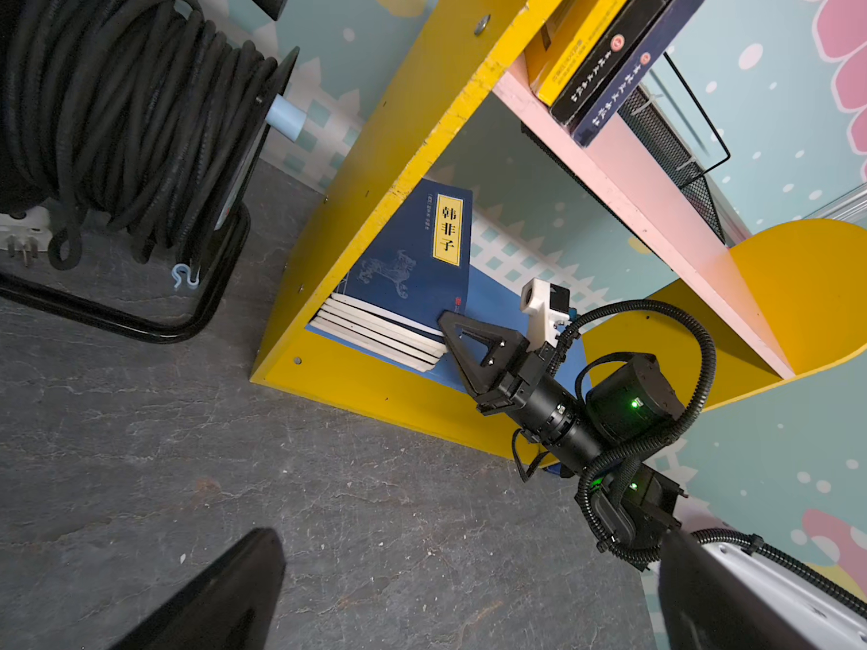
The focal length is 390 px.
**Question:** Across and up/down, how far is the yellow label near <450, 207> from where the TCP is pointing, in centimeters? Tell me briefly.
**Answer:** Needs 1.7 cm left and 0.8 cm up to point at the yellow label near <450, 207>.

**Question:** How far from the tips of my gripper is the navy book near <408, 276>, in centimeters? Tell me briefly.
**Answer:** Distance is 31.5 cm.

**Question:** Where along the depth axis is the yellow label near <450, 207>, counting from the camera, in centimeters? Tell me briefly.
**Answer:** Estimated at 45.7 cm.

